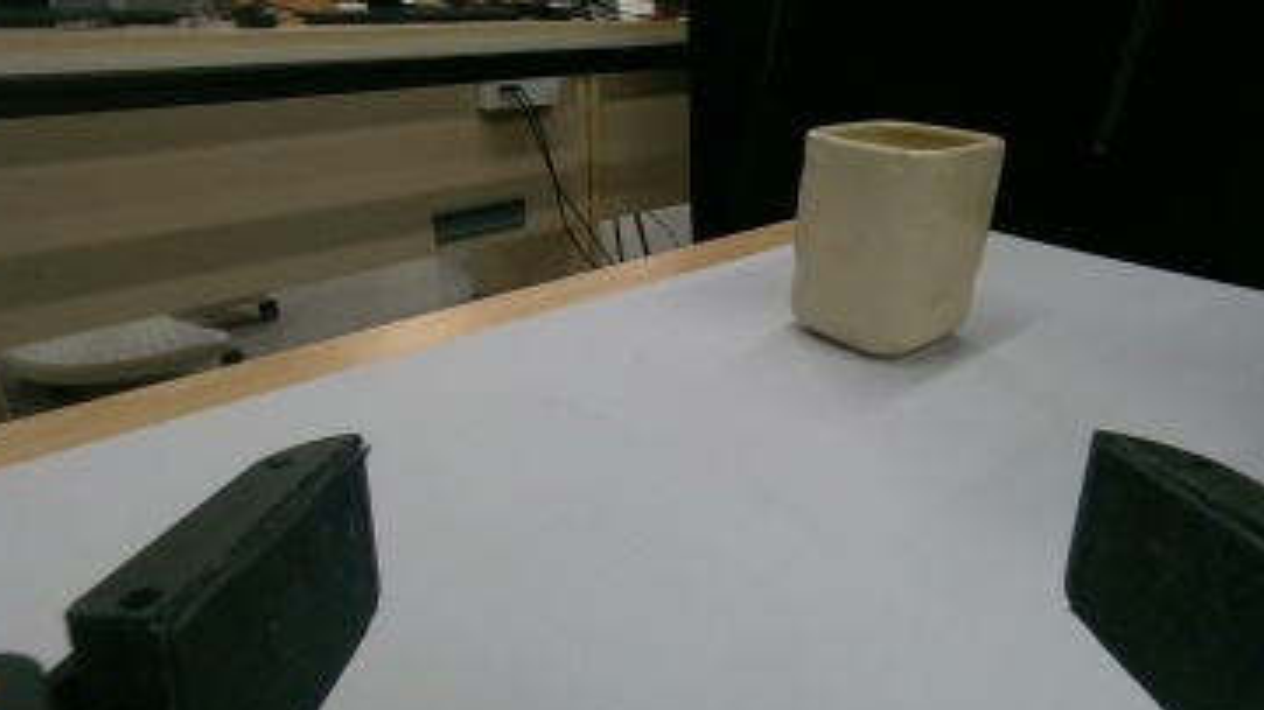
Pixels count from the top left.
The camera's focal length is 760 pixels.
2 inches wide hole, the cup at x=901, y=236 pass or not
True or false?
False
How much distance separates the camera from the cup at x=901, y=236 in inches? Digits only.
14.4
